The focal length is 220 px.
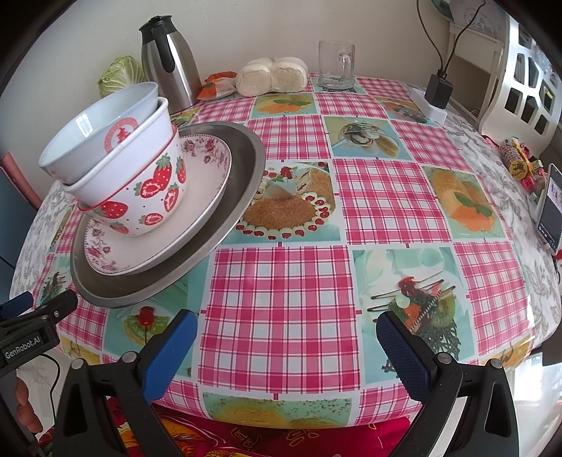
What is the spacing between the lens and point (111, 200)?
0.365 ft

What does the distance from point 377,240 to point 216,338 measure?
16.5 cm

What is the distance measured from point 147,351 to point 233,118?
381 mm

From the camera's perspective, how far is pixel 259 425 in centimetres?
12.8

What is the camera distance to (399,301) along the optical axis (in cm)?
15.9

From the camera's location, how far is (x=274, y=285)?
0.177m

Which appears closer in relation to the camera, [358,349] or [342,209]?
[358,349]

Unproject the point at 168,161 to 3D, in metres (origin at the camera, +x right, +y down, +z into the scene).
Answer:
(-0.088, -0.065, 0.136)

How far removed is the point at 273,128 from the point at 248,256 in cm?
21.7

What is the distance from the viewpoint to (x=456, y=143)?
0.876ft

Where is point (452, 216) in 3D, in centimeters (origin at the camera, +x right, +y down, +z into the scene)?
(19.5, -3.6, 19.4)

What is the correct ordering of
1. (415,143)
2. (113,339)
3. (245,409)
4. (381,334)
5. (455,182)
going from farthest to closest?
1. (415,143)
2. (455,182)
3. (113,339)
4. (245,409)
5. (381,334)

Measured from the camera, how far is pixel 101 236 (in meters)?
0.170

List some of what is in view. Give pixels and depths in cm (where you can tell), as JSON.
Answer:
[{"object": "charger", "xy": [437, 93], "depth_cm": 26.0}, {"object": "floral white plate", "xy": [210, 179], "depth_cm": 19.5}, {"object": "steel thermos jug", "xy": [168, 66]}, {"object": "glass mug", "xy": [335, 65]}, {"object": "strawberry bowl", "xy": [151, 190], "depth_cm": 13.3}, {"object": "wide metal plate", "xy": [245, 168], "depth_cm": 16.4}]

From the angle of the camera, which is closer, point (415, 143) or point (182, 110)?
point (415, 143)

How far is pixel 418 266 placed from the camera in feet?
0.564

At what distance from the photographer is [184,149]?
0.219 metres

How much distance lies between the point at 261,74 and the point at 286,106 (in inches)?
4.14
